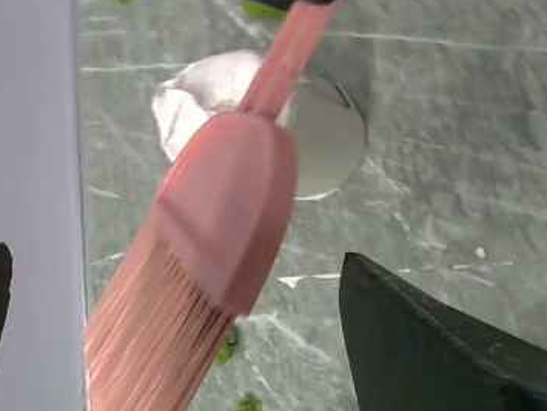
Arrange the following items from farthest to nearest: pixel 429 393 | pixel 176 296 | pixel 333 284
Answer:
pixel 333 284 > pixel 176 296 > pixel 429 393

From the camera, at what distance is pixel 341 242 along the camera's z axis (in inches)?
19.73

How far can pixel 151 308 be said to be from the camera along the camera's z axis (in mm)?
188

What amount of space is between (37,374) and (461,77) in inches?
21.16

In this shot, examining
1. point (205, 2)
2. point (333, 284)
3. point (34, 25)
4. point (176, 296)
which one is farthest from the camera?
point (34, 25)

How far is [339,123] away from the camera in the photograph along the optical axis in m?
0.45

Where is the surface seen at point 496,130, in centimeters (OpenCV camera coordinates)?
(15.1, -5.2, 43.0)

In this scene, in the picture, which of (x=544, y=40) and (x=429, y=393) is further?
(x=544, y=40)

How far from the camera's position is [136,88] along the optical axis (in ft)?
2.17

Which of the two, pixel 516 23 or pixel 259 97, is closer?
pixel 259 97

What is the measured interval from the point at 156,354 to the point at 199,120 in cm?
28.0

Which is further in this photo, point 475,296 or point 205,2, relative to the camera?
point 205,2

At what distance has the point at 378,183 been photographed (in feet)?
1.58

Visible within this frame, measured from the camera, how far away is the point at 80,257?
716 millimetres

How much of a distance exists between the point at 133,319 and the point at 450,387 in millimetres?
131

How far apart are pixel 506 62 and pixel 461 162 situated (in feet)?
0.24

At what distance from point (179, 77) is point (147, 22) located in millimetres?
239

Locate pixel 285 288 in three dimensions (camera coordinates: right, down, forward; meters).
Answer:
(0.009, 0.072, 0.533)

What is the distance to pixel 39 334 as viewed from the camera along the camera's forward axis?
67.0cm

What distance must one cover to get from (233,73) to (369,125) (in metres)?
0.12

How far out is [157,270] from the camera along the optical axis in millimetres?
199

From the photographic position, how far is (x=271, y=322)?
1.770 feet

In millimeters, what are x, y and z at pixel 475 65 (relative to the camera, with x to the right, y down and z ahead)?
(140, -99, 441)
